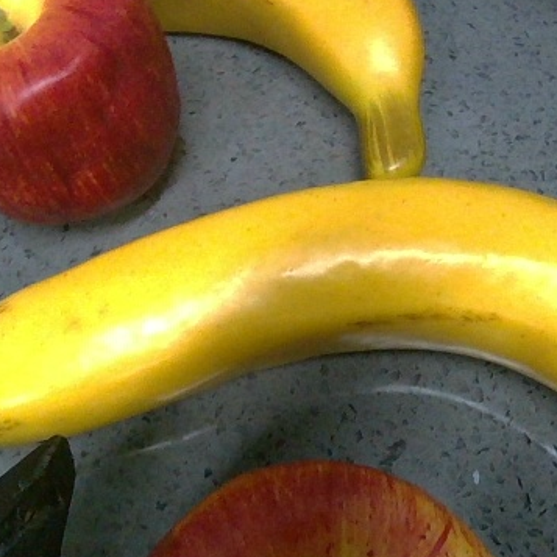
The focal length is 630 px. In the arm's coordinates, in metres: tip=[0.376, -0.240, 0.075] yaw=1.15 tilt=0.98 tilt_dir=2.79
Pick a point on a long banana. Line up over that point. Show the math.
Long banana: at (345, 298)
Spot straight below the gripper: (320, 445)
Offset right in the picture ~ 0.007 m
Offset up in the picture ~ 0.037 m
Picture right, in the arm's axes = (cos(yaw), sin(yaw)) = (cos(1.15), sin(1.15)) = (0.408, 0.913)
Picture up, in the arm's axes = (-sin(yaw), cos(yaw)) = (-0.913, 0.408)
Move = offset right * picture right + offset up * picture up = 0.007 * (0.408, 0.913) + 0.037 * (-0.913, 0.408) = (-0.031, 0.021) m
New position = tip + move = (0.376, -0.240) + (-0.031, 0.021) = (0.345, -0.219) m
Distance to move = sqrt((-0.031)**2 + 0.021**2) = 0.037 m
Lined up already (within 0.02 m)? 0.037 >= 0.02, so no
